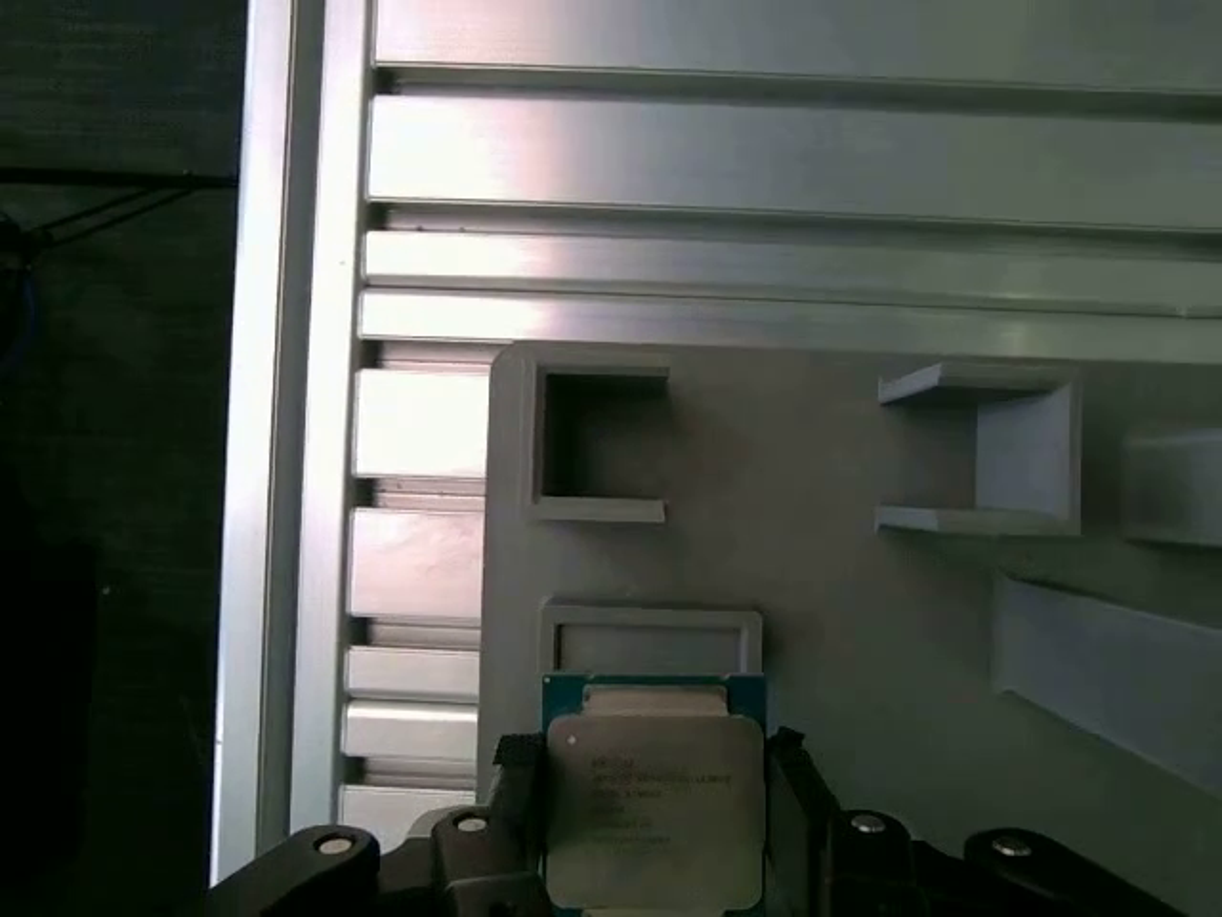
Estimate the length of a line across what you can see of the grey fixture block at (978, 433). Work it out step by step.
Actual span ≈ 3.9 cm
Endpoints: (978, 363), (978, 533)
Apparent span = 533 − 363 = 170 px
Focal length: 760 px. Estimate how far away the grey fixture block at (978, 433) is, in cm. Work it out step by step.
Distance from the camera = focal length × actual span / apparent span = 760 × 3.9 / 170 = 17.4 cm
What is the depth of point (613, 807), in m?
0.146
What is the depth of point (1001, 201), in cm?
21.7
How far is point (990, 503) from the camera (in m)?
0.201
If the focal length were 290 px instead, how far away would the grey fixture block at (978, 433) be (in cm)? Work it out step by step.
Distance from the camera = focal length × actual span / apparent span = 290 × 3.9 / 170 = 6.7 cm
